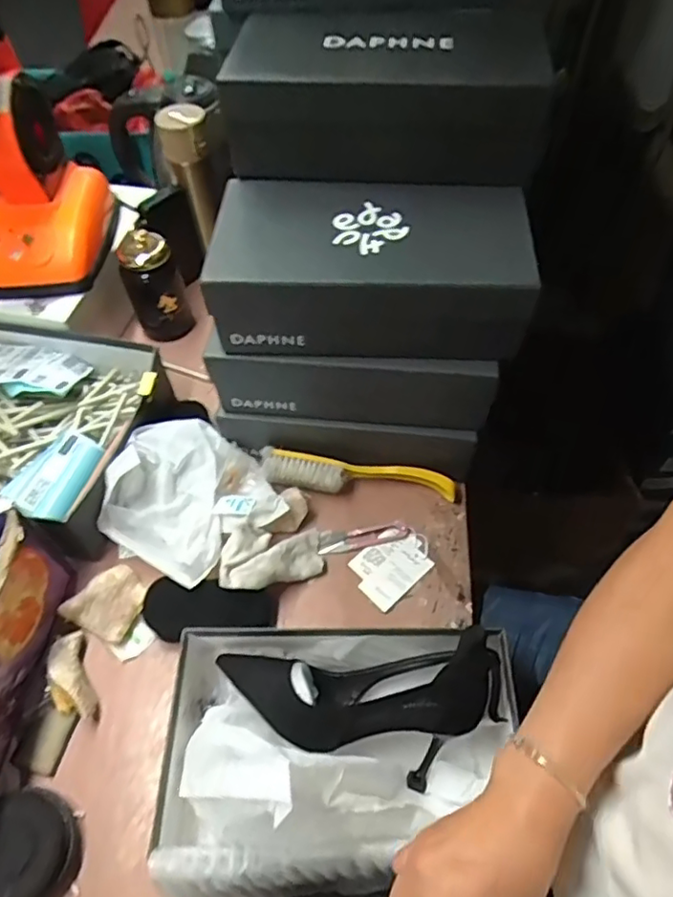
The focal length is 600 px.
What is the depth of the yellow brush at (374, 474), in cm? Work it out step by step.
Edge pixels: (272, 448), (458, 494)
Real size parallel to the image plane: about 22.6 cm
Size in the image = sqrt((458 - 272)^2 + (494 - 448)^2) = 192 px
Distance from the camera = focal length * real size / size in the image = 600 * 22.6 / 192 = 70.6 cm
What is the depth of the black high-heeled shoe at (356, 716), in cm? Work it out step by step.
Edge pixels: (230, 682), (498, 652)
Real size parallel to the image plane: about 24.1 cm
Size in the image = sqrt((498 - 230)^2 + (682 - 652)^2) = 270 px
Distance from the camera = focal length * real size / size in the image = 600 * 24.1 / 270 = 53.6 cm
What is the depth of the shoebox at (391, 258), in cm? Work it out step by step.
Edge pixels: (203, 267), (539, 278)
Real size parallel to the image plane: about 33.1 cm
Size in the image = sqrt((539 - 203)^2 + (278 - 267)^2) = 336 px
Distance from the camera = focal length * real size / size in the image = 600 * 33.1 / 336 = 59.1 cm
